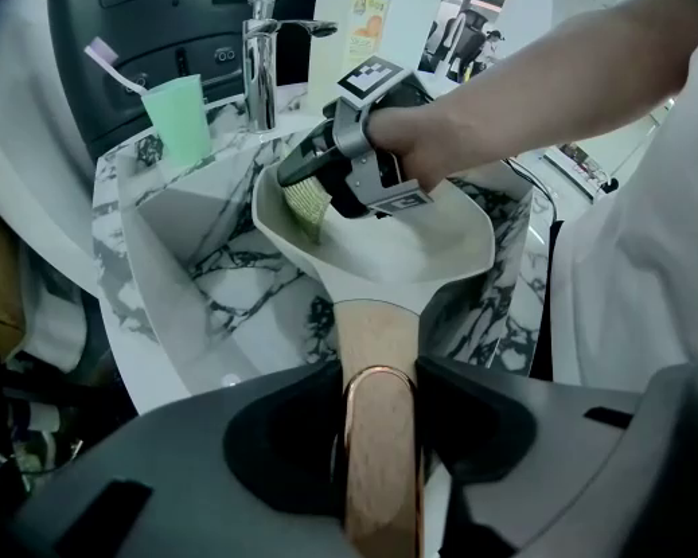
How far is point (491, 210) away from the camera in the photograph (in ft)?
0.934

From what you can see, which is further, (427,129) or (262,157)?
(262,157)

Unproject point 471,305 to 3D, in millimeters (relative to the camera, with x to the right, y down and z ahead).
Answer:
(119, 28, 179)

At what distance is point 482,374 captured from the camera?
0.195 feet

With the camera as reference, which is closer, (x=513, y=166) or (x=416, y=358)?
(x=416, y=358)

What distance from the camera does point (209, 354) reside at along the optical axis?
0.228 meters

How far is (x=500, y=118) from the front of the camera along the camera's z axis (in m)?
0.107

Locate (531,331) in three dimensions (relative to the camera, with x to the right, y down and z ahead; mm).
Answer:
(118, 37, 102)

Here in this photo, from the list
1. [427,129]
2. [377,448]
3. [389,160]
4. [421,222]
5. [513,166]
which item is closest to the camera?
[377,448]

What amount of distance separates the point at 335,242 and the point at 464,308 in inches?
8.17

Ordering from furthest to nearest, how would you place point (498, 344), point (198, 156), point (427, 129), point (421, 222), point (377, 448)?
1. point (421, 222)
2. point (198, 156)
3. point (427, 129)
4. point (498, 344)
5. point (377, 448)

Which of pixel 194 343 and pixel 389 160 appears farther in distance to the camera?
pixel 194 343

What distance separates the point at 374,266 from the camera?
11.89 inches

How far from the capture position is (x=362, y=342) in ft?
0.354

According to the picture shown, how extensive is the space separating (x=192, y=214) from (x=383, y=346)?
28.1cm

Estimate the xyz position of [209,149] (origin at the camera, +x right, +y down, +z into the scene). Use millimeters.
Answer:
(-182, -159, 207)

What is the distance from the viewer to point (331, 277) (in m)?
0.141

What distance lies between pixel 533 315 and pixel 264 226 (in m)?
0.219

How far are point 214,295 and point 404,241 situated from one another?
0.304m

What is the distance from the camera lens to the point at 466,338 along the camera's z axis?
0.470 feet

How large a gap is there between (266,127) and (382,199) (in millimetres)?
222

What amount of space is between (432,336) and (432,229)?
0.612 feet

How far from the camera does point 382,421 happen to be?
76 millimetres
